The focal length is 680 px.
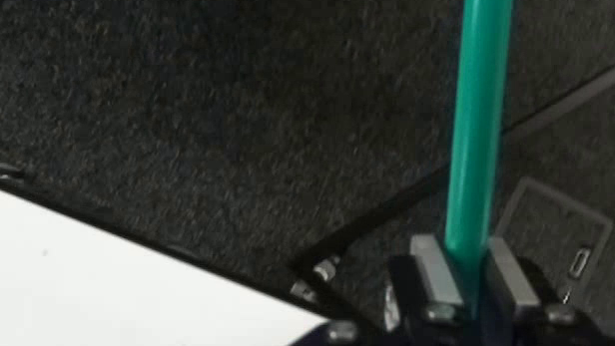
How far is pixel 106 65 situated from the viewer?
1.127 meters

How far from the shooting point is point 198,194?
1.160 m

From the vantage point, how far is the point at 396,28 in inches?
47.48

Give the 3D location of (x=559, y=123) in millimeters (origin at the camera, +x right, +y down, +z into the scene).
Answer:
(471, -93, 1267)

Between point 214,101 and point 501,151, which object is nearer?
point 214,101

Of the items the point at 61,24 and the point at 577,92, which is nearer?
the point at 61,24

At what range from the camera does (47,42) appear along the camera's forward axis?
111.1cm

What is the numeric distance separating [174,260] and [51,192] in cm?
78.7

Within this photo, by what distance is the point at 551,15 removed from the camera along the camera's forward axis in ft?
4.122

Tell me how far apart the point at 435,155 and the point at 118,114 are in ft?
1.815

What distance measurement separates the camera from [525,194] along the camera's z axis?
49.69 inches

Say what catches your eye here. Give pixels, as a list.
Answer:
- thin green hanger (485, 62)

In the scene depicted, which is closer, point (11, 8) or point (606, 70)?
point (11, 8)

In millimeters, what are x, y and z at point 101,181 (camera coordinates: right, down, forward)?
(-338, 16, 1133)

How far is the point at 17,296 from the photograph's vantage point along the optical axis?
1.295ft

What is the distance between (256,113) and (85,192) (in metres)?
0.311

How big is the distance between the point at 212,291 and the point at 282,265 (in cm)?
78.1

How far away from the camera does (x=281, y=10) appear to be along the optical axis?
1.170 m
